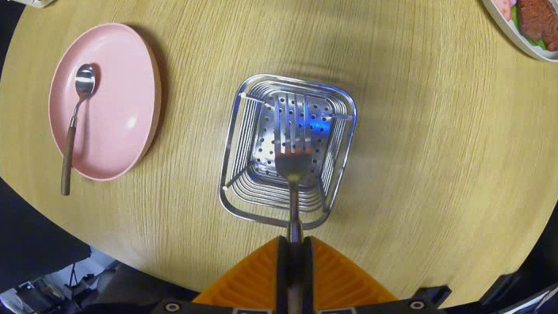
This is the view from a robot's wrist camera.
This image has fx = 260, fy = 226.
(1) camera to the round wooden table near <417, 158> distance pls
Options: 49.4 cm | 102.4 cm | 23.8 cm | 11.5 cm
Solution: 23.8 cm
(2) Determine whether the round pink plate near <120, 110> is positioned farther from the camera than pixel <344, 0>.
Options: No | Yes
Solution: Yes
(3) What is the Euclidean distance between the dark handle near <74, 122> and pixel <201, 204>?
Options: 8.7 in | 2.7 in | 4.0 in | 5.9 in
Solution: 8.7 in
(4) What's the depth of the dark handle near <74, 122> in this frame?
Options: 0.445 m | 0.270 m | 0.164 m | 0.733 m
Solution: 0.270 m
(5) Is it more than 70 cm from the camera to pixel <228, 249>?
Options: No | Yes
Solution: No
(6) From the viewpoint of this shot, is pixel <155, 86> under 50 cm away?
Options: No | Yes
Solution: Yes
